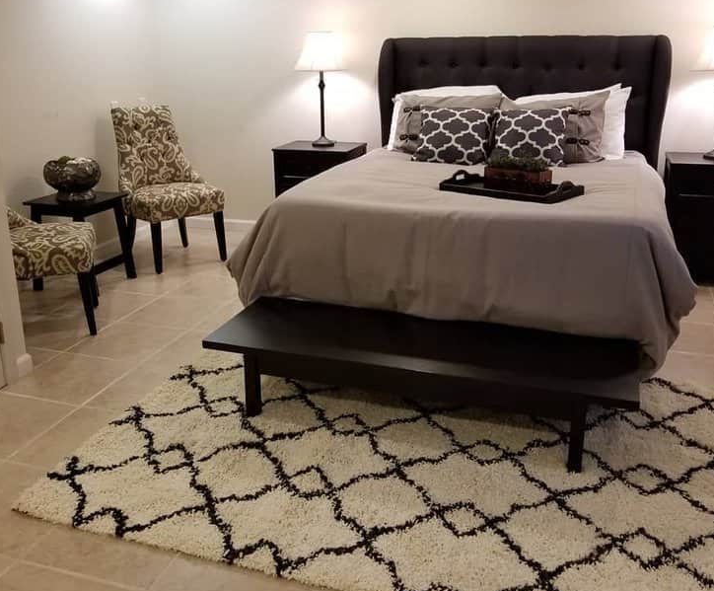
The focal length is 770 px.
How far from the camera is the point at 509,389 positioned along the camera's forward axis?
254 centimetres

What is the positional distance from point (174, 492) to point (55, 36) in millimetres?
3253

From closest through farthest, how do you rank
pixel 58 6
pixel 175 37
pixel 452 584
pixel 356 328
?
pixel 452 584 < pixel 356 328 < pixel 58 6 < pixel 175 37

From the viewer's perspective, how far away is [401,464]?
2645 mm

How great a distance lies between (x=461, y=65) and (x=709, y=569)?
11.7 feet

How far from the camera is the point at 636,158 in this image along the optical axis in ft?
14.5

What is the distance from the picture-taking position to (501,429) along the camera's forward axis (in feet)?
9.40

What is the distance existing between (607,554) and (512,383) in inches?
23.0

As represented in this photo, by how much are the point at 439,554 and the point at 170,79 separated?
4.46 metres

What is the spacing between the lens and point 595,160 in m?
4.26

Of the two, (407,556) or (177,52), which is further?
(177,52)

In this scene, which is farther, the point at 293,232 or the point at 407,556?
the point at 293,232

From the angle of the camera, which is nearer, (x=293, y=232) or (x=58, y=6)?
(x=293, y=232)

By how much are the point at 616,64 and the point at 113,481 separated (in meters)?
3.76

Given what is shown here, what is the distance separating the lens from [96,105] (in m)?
5.00

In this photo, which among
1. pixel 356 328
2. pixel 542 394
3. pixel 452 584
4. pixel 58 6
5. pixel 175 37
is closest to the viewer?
pixel 452 584

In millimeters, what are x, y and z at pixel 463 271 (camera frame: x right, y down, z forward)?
(403, -90, 2938)

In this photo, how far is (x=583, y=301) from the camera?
2.79 m

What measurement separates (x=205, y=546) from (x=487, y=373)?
1.05 metres

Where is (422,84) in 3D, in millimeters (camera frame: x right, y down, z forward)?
(427, -1376, 5002)

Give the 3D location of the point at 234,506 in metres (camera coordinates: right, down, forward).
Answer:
(-0.38, 0.66, 2.42)

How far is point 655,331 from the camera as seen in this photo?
271 cm

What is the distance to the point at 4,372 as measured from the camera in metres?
3.24
